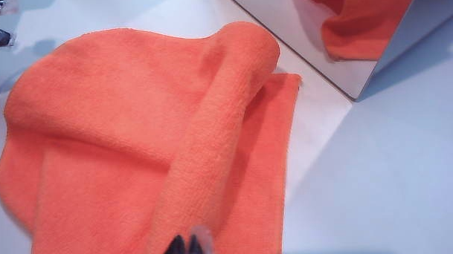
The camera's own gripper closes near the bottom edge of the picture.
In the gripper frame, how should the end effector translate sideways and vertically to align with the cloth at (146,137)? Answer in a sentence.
It's 4.8cm to the left and 6.5cm down in the gripper's frame.
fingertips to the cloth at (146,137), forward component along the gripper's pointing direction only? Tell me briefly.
About 13.9cm.
